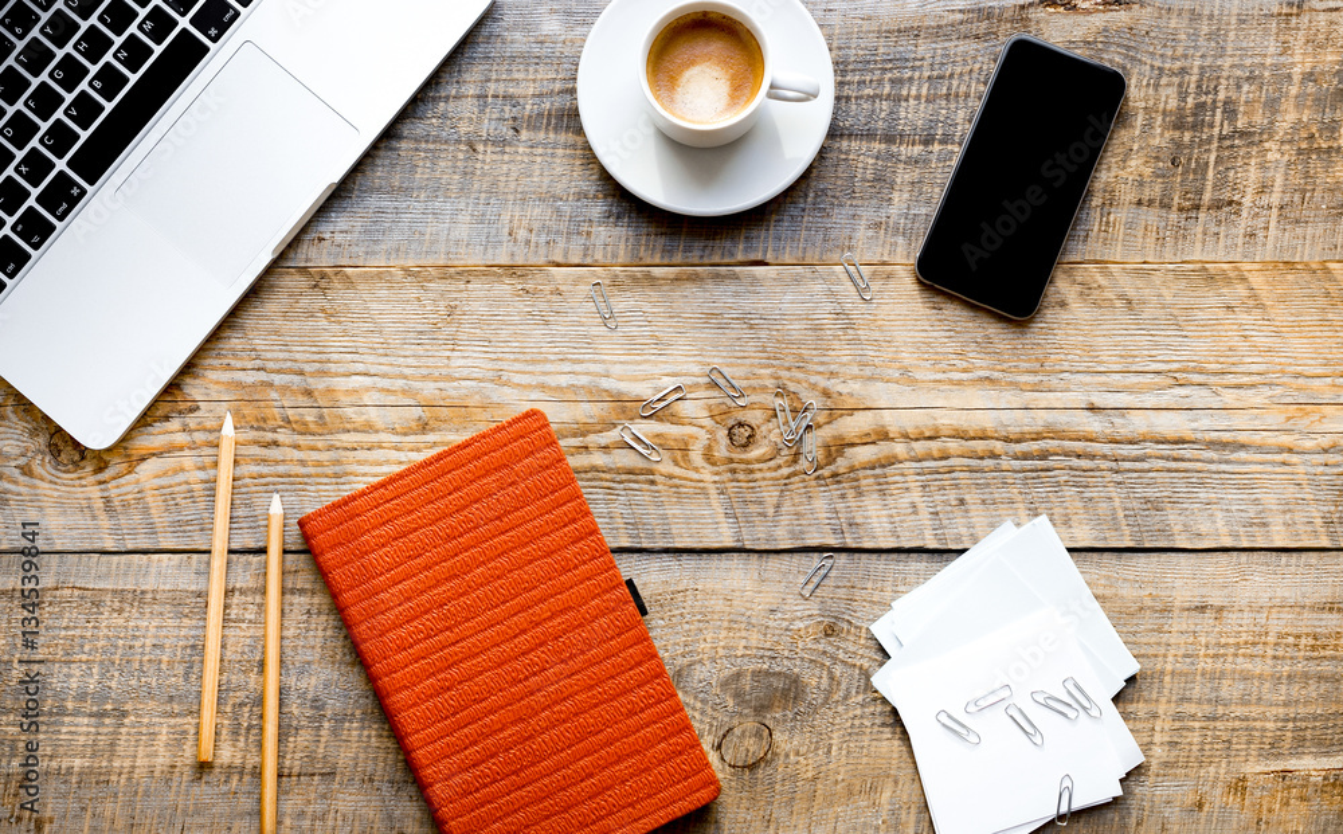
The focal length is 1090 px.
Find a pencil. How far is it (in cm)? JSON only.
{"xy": [215, 592], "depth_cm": 55.7}
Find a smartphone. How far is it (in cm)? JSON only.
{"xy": [1020, 177], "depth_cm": 57.1}
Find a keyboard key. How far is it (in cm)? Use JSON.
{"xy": [137, 108], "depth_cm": 53.5}
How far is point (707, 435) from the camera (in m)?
0.574
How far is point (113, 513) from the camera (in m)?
0.568
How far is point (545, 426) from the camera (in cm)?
55.3
